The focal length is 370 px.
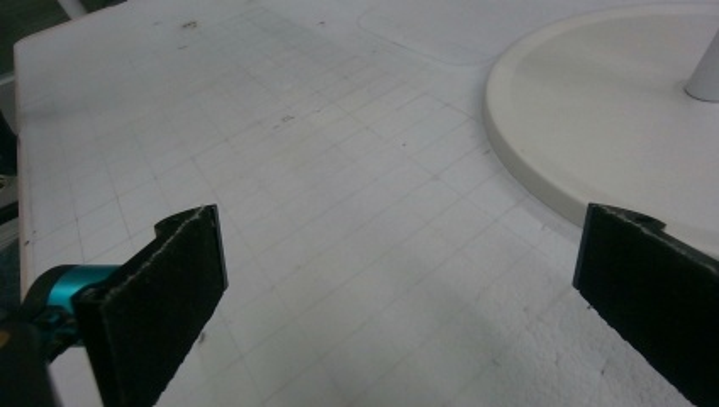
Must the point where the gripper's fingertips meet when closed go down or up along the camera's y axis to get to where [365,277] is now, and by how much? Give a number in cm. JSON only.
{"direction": "down", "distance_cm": 2.2}

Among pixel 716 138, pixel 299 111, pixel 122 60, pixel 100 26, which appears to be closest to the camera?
pixel 716 138

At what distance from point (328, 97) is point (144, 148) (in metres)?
0.127

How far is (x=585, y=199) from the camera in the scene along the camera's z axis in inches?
5.94

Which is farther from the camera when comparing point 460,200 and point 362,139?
point 362,139

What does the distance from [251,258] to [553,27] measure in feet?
0.796

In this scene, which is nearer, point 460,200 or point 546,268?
point 546,268

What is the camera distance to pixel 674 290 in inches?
2.75

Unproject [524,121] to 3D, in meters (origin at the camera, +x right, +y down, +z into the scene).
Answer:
(0.086, -0.043, 0.189)

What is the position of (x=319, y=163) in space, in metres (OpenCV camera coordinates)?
(-0.022, -0.023, 0.207)

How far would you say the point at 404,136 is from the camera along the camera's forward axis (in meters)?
0.212

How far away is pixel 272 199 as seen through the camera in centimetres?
19.4

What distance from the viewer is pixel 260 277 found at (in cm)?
16.2

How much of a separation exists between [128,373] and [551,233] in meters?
0.155

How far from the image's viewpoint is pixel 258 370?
134mm

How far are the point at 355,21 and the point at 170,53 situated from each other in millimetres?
177

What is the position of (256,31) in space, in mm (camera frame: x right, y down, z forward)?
(-96, -164, 347)

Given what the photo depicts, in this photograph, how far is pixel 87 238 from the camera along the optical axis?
0.639 ft

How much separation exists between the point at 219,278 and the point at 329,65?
228 millimetres

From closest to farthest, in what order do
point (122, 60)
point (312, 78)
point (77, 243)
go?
1. point (77, 243)
2. point (312, 78)
3. point (122, 60)

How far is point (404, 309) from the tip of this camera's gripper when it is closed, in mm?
46

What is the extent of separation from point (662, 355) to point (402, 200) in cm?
11.8

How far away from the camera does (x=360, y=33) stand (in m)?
0.309

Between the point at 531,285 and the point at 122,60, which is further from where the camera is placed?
the point at 122,60

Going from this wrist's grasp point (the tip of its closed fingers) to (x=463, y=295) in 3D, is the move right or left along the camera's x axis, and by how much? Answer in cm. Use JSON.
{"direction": "right", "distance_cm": 3.2}

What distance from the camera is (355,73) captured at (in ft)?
0.874

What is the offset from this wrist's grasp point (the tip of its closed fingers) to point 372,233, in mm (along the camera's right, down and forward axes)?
(-3, 5, 57)
